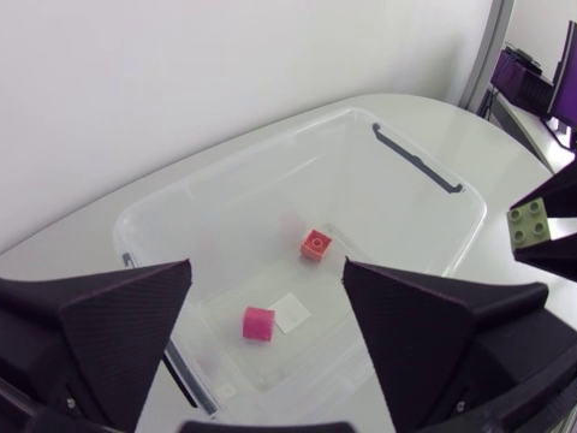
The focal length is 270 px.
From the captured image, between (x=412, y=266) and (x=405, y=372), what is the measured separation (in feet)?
1.091

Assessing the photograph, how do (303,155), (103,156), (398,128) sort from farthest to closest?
(398,128), (103,156), (303,155)

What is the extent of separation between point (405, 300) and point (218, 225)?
20.3 cm

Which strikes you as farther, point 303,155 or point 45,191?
point 45,191

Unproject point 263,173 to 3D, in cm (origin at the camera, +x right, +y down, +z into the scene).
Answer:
(-2.3, -4.0, 25.1)

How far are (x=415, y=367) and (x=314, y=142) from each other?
0.241m

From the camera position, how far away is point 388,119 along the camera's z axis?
61.0cm

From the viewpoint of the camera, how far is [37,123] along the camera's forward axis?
250 mm

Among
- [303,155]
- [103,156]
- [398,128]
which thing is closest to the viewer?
[303,155]

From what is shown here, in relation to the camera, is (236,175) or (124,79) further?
(124,79)

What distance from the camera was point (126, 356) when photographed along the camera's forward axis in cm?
6.1

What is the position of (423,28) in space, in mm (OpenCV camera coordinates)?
(469, -607, 664)

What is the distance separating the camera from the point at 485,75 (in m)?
0.616

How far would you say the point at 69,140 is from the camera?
0.307m

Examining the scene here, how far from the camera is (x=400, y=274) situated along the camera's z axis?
8.2 cm

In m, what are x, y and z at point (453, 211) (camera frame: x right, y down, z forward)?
(0.181, -0.003, 0.259)

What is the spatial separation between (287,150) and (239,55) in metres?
0.276

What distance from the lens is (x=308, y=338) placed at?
303 millimetres

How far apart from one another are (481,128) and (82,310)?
935 millimetres

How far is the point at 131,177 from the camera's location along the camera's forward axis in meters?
0.436

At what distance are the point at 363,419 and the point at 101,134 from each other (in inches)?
21.15

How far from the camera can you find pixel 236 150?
0.493m

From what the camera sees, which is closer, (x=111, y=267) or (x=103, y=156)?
(x=111, y=267)
